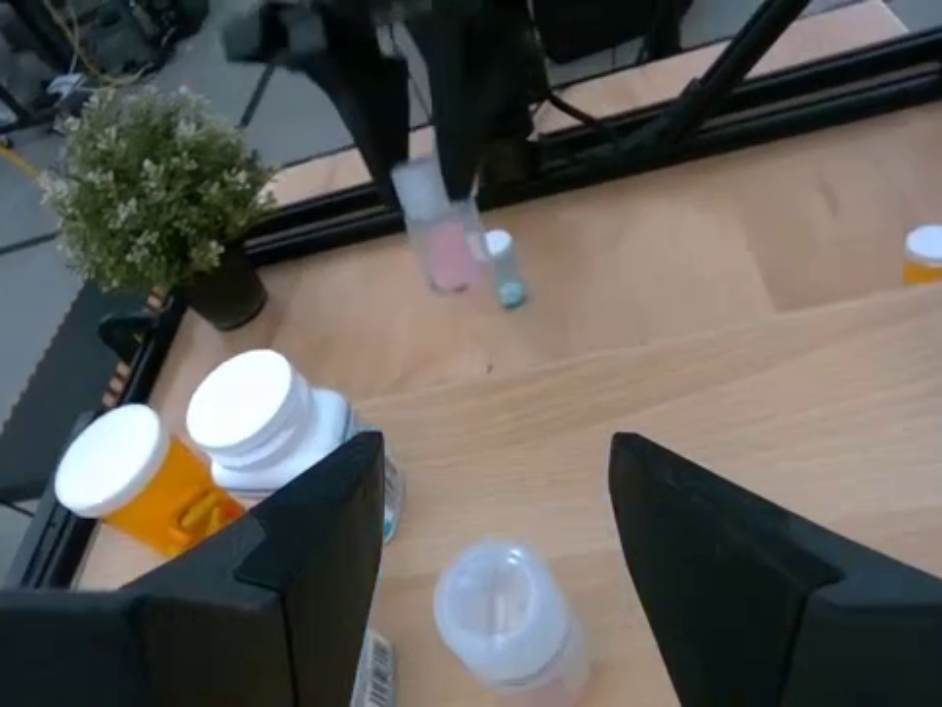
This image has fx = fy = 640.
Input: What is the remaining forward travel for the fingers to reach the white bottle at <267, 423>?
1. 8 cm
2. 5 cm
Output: 1
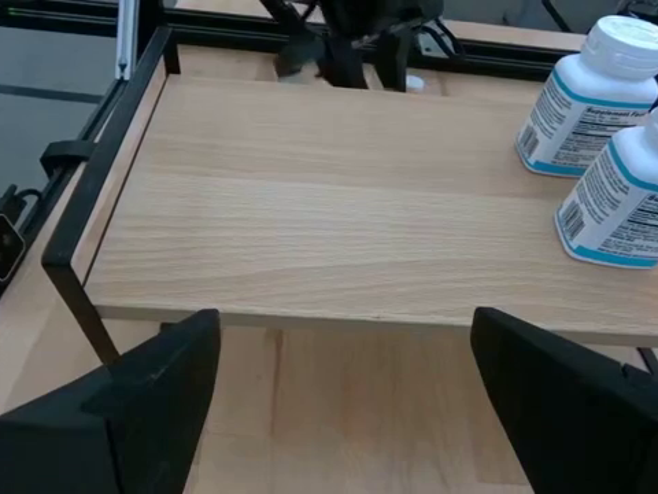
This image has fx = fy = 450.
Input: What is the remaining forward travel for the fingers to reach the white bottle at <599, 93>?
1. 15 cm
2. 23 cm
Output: 1
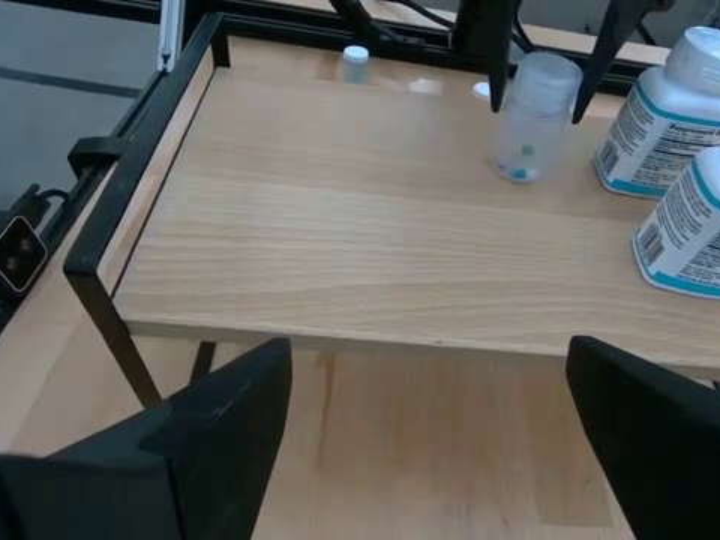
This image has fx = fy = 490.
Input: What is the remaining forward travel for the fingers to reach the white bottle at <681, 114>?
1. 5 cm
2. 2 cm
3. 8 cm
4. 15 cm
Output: 4
